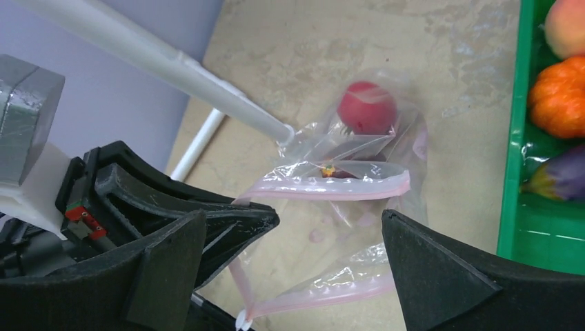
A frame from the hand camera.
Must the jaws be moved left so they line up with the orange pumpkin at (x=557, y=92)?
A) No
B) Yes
A) No
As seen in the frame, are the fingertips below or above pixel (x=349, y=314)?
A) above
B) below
A) above
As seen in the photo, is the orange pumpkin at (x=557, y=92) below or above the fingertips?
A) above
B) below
A) above
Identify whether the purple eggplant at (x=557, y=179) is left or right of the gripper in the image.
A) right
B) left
A) right
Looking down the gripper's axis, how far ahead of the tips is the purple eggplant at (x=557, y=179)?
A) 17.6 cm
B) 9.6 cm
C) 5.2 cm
B) 9.6 cm
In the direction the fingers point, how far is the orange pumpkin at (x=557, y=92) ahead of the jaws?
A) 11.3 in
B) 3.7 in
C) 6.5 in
C) 6.5 in
